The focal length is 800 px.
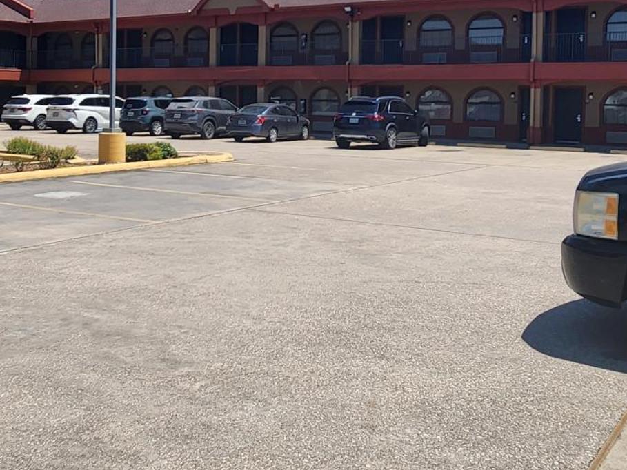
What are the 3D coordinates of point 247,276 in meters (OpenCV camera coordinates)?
(-0.63, 0.37, 7.63)

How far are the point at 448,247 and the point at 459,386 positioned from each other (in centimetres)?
455

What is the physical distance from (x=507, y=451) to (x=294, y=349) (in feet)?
5.91

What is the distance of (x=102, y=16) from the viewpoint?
141ft

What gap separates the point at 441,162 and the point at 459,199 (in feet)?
29.0

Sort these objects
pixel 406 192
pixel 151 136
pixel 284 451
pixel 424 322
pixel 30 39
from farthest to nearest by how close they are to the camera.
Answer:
pixel 30 39, pixel 151 136, pixel 406 192, pixel 424 322, pixel 284 451

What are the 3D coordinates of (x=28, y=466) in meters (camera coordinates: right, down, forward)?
(-1.31, 1.05, 3.77)

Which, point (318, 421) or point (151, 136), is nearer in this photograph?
point (318, 421)

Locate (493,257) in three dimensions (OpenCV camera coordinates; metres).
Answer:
(1.93, 0.21, 8.82)

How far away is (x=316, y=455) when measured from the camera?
3.97 m

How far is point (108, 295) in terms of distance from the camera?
680 centimetres

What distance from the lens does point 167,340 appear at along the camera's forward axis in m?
5.64

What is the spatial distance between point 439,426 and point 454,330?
5.81 feet

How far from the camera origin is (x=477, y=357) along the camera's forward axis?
5476mm

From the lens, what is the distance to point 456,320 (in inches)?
249

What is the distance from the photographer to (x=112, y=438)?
409cm

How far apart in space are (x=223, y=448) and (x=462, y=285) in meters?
3.96

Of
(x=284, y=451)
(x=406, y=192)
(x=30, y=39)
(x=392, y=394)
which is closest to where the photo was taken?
(x=284, y=451)

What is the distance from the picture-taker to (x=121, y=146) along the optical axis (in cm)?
1882

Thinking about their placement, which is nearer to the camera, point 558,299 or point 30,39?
point 558,299

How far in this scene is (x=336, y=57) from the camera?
38.2 metres

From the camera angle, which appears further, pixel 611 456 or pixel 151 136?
pixel 151 136

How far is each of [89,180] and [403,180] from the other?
21.7 ft
